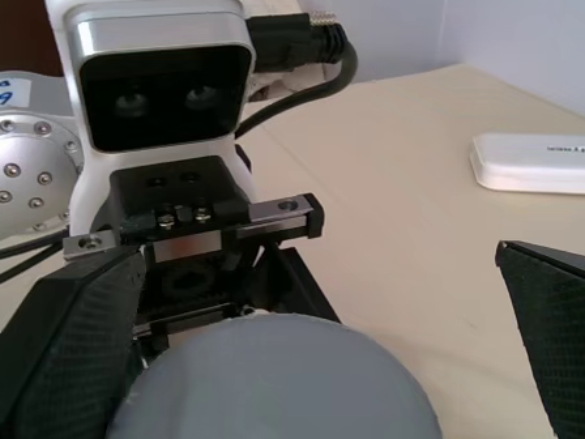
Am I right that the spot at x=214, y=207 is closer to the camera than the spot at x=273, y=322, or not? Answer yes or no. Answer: no
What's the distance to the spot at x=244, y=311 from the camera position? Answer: Its depth is about 6.9 inches.
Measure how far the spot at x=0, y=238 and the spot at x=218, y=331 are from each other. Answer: Roughly 7.2 inches.
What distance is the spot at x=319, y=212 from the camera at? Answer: 6.2 inches.
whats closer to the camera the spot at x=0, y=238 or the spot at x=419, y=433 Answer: The spot at x=419, y=433 sits closer.
